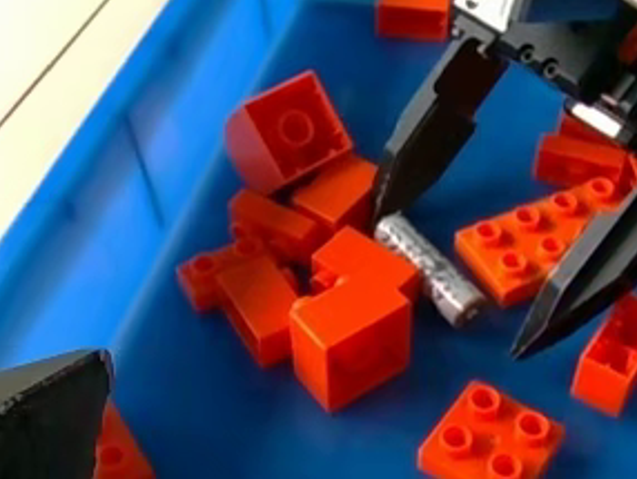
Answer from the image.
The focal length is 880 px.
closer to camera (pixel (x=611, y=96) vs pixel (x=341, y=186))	pixel (x=611, y=96)
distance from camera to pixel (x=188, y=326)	26.4cm
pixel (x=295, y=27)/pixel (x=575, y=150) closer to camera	pixel (x=575, y=150)
